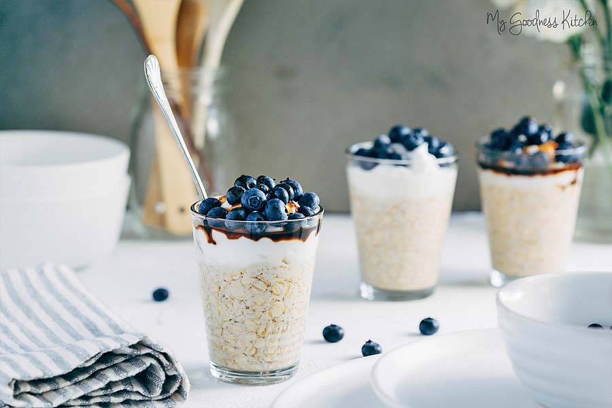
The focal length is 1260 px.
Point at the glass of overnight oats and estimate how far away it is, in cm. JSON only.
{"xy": [256, 275], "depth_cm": 80.5}
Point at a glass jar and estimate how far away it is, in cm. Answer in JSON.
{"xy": [166, 160], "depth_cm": 116.6}
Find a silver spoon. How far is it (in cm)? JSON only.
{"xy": [171, 117], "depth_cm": 87.7}
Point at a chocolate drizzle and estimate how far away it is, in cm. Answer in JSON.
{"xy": [273, 236], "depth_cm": 80.2}
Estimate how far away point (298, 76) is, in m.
1.25
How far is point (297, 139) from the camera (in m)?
1.27
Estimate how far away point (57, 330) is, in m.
0.84
